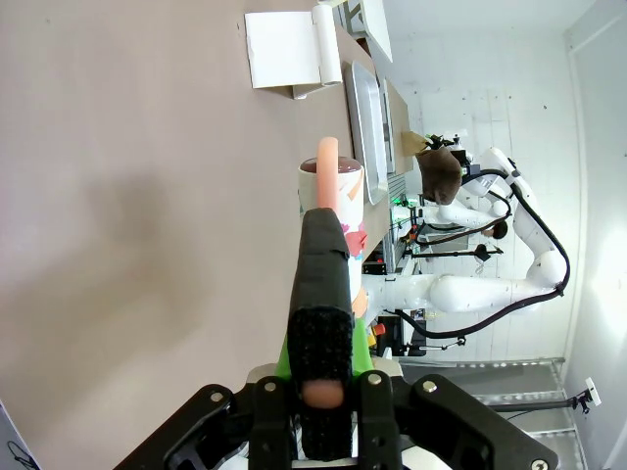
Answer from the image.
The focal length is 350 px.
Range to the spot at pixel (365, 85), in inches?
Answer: 38.3 in
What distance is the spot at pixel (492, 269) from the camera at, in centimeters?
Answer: 374.7 cm
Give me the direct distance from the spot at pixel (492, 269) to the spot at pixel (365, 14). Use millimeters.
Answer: 3364 mm
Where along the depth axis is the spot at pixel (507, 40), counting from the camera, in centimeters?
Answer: 311.2 cm
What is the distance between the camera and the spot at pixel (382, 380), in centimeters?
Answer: 10.7 cm
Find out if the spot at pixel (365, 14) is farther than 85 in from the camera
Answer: no
